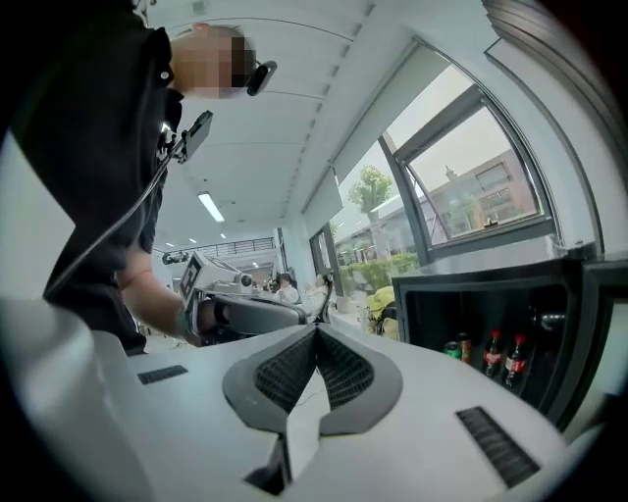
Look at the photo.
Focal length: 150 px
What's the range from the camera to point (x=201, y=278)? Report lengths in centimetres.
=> It's roughly 16.1 cm from the lens.
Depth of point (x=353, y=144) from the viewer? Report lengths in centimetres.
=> Maybe 141.0 cm.
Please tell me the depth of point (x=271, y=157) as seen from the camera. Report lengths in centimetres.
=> The depth is 197.8 cm.
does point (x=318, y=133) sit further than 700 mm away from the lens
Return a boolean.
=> true
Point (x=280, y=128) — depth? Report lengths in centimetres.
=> Somewhere near 152.3 cm.
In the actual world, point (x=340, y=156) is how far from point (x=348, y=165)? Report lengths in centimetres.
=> Just about 23.5 cm.
